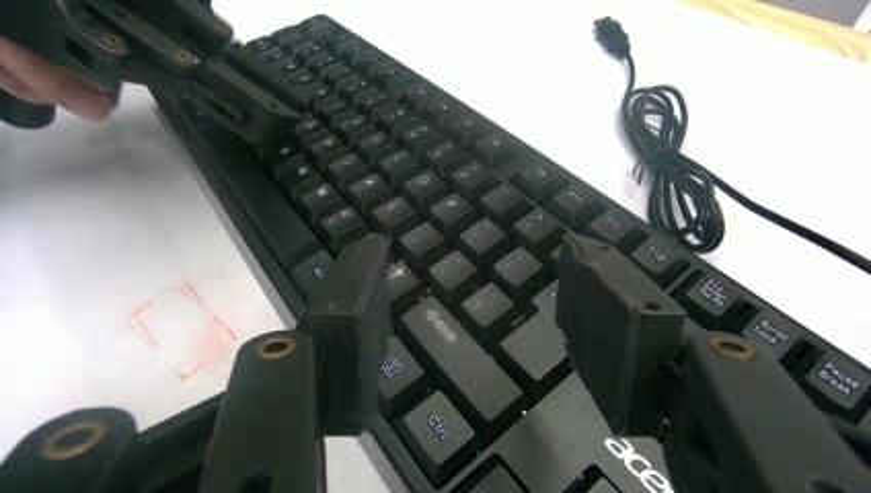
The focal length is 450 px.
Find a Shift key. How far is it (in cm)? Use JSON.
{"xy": [485, 395], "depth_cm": 13.4}
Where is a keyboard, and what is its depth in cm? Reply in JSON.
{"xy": [397, 167], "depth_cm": 19.9}
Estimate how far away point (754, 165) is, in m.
0.23
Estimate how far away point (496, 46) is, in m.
0.31
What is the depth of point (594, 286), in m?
0.08
